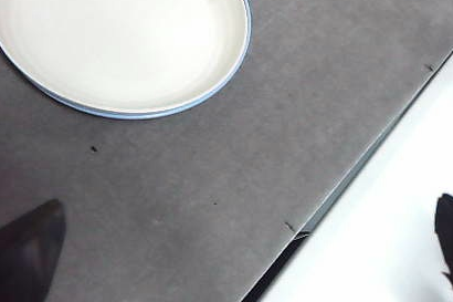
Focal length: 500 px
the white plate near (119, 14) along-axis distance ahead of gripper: 0.320 m
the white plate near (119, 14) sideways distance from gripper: left: 0.115 m
